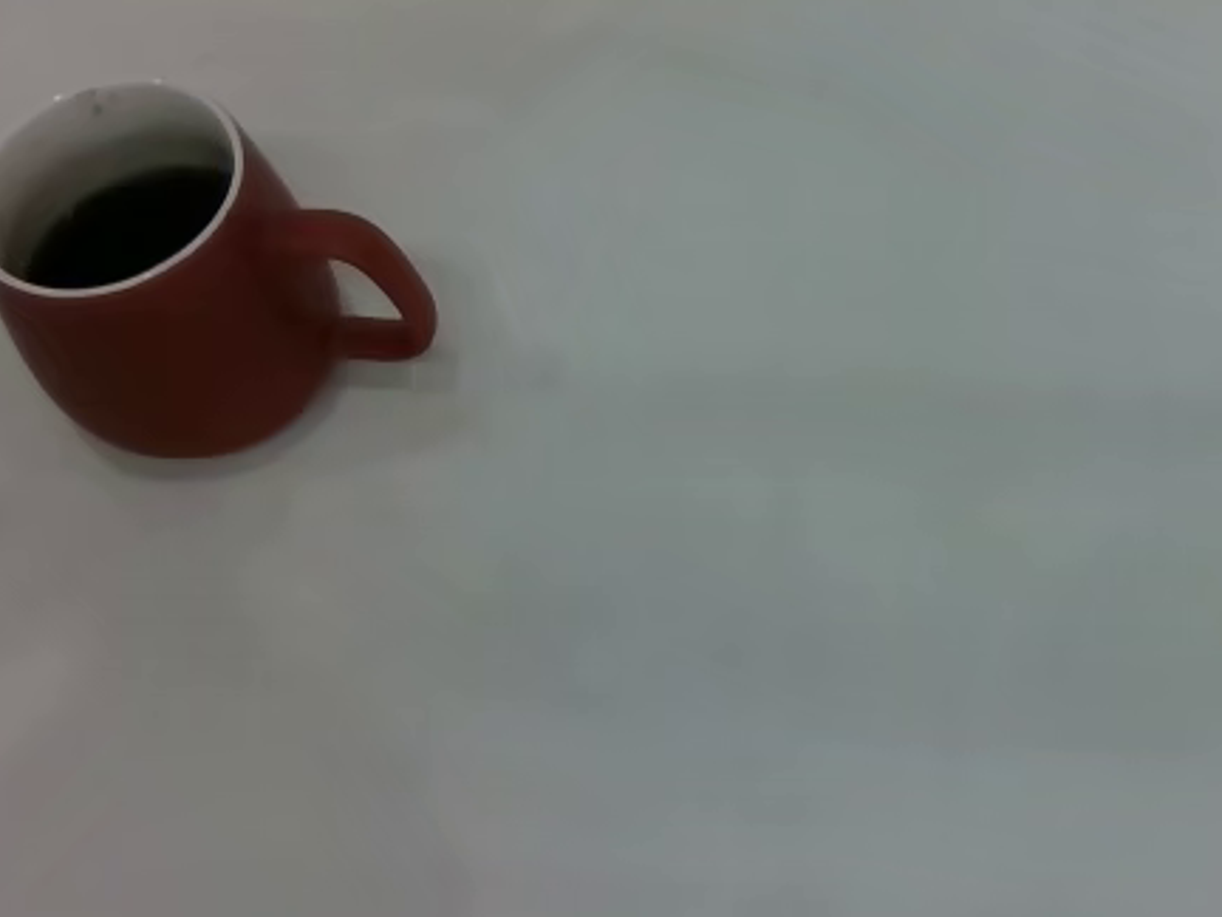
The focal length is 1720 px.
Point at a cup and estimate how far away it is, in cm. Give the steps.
Location: (151, 307)
Edges: (95, 88), (284, 429)
Apparent size = √((284 - 95)² + (429 - 88)²) = 390 px
Actual size ≈ 11.9 cm
Depth = focal length × actual size / apparent size = 1720 × 11.9 / 390 = 52.5 cm
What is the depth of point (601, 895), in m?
0.498
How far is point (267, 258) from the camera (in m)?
0.526
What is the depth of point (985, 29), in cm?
67.2
